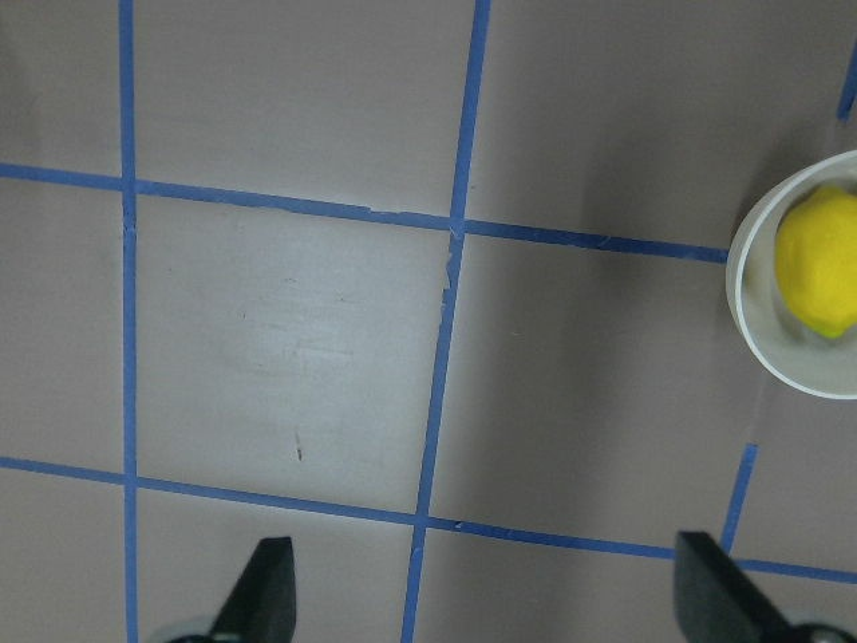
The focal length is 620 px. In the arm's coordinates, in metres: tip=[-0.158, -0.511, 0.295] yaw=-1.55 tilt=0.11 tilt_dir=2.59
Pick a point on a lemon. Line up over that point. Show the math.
Lemon: at (817, 235)
Where the gripper would land: (475, 316)
Offset right in the picture ≈ 0.208 m
Offset up in the picture ≈ 0.060 m
Picture right, in the arm's axes = (cos(yaw), sin(yaw)) = (cos(-1.55), sin(-1.55)) = (0.021, -1.000)
Picture up, in the arm's axes = (-sin(yaw), cos(yaw)) = (1.000, 0.021)
Move = offset right × picture right + offset up × picture up = 0.208 × (0.021, -1.000) + 0.060 × (1.000, 0.021) = (0.064, -0.207) m
Target = tip + move = (-0.158, -0.511) + (0.064, -0.207) = (-0.094, -0.718) m
Distance to move = √(0.064² + (-0.207)²) = 0.217 m
Lined up before the move (within 0.02 m)? 0.217 ≥ 0.02, so no
